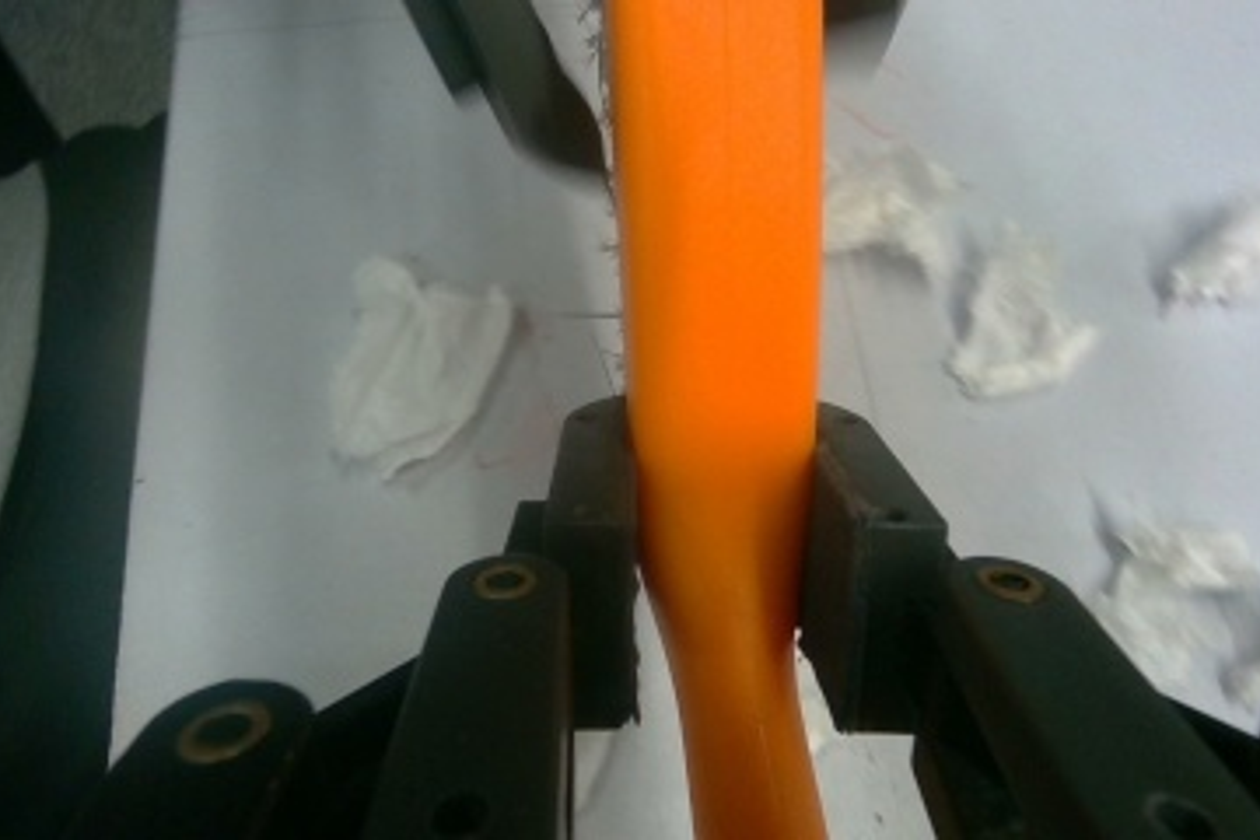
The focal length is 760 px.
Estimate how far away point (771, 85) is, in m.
0.076
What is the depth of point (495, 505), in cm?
19.9
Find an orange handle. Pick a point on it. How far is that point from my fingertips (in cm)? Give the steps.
Where the fingertips would meet: at (703, 463), depth ≈ 11.2 cm
Orange handle: at (719, 113), depth ≈ 7.7 cm
Forward = object depth - fingertip depth = 7.7 - 11.2 = -3.5 cm
Right of the fingertips ≈ -0.1 cm
Down from the fingertips ≈ -3.7 cm
Distance = √(forward² + right² + down²) = √((-3.5)² + (-0.1)² + (-3.7)²) = 5.1 cm
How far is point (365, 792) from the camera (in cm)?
6.3
